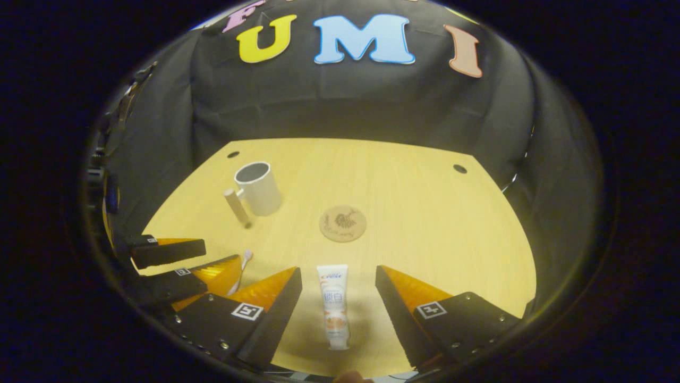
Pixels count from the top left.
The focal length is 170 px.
From this vantage point, how far off is the point at x=445, y=207?
(A) 0.191 meters
(B) 0.357 meters
(C) 0.103 meters
(D) 0.667 meters
-> B
If I drew a straight line from the point at x=226, y=177 to the point at x=432, y=91, how long would it be?
(A) 0.838 meters
(B) 1.818 meters
(C) 0.386 meters
-> A
depth of the point at x=201, y=182
(A) 0.466 meters
(B) 0.145 meters
(C) 0.260 meters
(D) 0.834 meters
-> A
How far does the point at x=288, y=74 lie from the point of view of this shot?
(A) 0.554 meters
(B) 0.161 meters
(C) 0.243 meters
(D) 0.366 meters
-> A
Could you check if the point at x=290, y=137 is closer to the camera than 1 meter?
(A) Yes
(B) No
-> A
the depth at the point at x=226, y=177?
(A) 0.483 meters
(B) 0.235 meters
-> A
Depth estimate for the point at x=432, y=91, please.
(A) 0.924 meters
(B) 0.474 meters
(C) 1.802 meters
-> B
Checking: how far is the point at x=201, y=182 from the point at x=290, y=137?
(A) 0.485 meters
(B) 0.945 meters
-> A
